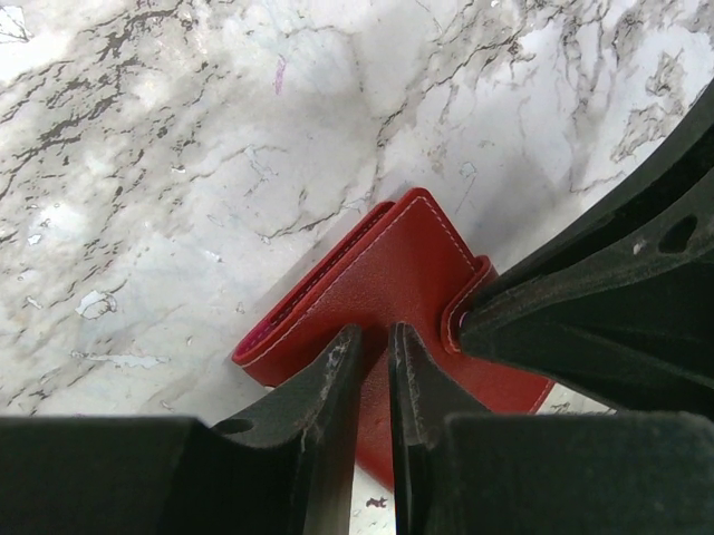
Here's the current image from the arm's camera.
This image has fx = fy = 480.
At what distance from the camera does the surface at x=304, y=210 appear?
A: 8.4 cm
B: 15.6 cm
B
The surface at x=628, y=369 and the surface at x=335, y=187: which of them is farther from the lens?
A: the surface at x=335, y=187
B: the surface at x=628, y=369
A
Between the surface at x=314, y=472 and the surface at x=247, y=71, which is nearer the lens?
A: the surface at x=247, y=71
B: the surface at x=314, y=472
B
